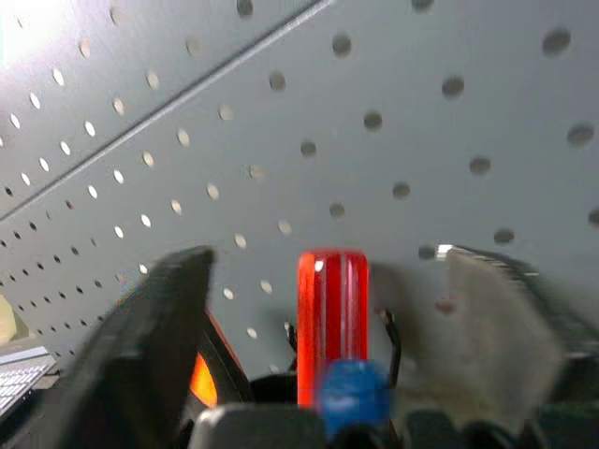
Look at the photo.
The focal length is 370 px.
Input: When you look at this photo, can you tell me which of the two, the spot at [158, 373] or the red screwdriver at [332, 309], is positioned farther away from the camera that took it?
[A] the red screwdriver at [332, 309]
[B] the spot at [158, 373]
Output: A
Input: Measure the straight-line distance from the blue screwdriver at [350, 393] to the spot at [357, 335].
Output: 2.1 cm.
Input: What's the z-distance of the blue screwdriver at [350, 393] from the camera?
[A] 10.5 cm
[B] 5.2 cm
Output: A
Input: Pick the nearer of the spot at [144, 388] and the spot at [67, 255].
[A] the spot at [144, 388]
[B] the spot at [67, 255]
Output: A
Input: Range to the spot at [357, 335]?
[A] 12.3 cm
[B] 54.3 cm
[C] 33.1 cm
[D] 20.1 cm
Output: A
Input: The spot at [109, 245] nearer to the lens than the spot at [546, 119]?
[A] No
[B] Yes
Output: A
